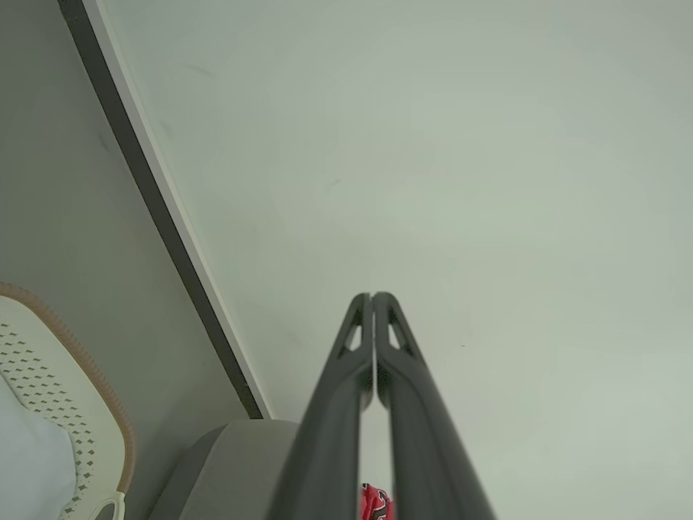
- At what distance from the camera does the point at (256, 76) appear?
- 57.2 centimetres.
- depth from camera for the point at (144, 470)
- 61.6 centimetres.
- Now find how far the point at (144, 470) is from the point at (492, 137).
- 83.0 centimetres.
